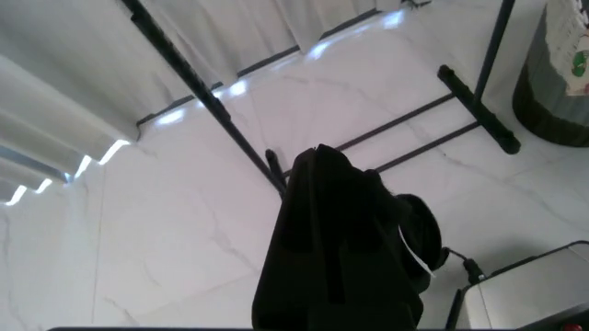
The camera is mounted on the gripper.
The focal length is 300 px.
| estimated 3D distance, pixel (381, 14) to pixel (268, 104) (m) | 0.65 |
| distance camera to pixel (145, 200) (m) | 1.26 |
| further back: pixel (63, 227) or pixel (127, 260) | pixel (63, 227) |
| less depth (pixel (381, 14) vs pixel (46, 67)) | pixel (46, 67) |
| pixel (145, 72) z distance from camera (m) | 1.29 |
| pixel (268, 104) distance from viewpoint (m) | 1.32 |
